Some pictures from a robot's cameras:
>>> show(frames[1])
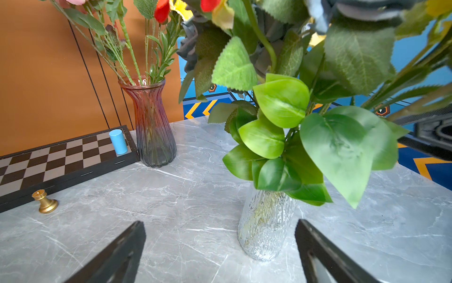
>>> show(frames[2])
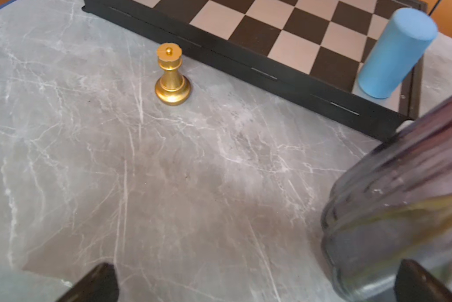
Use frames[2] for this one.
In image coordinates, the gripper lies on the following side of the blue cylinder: left.
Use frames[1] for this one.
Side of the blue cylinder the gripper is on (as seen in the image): right
